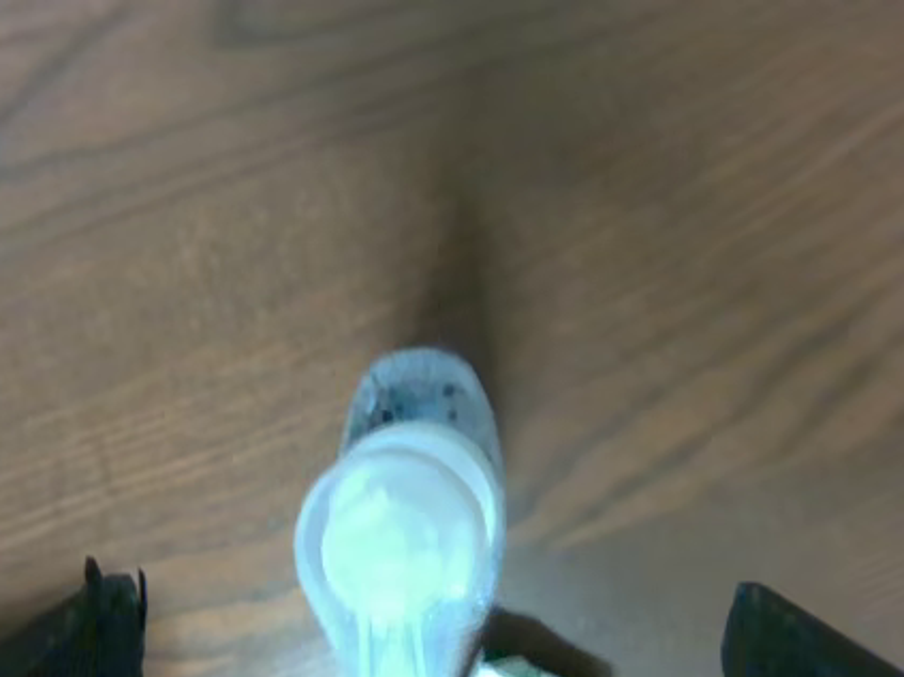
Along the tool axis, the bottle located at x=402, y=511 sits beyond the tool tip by 0.030 m.
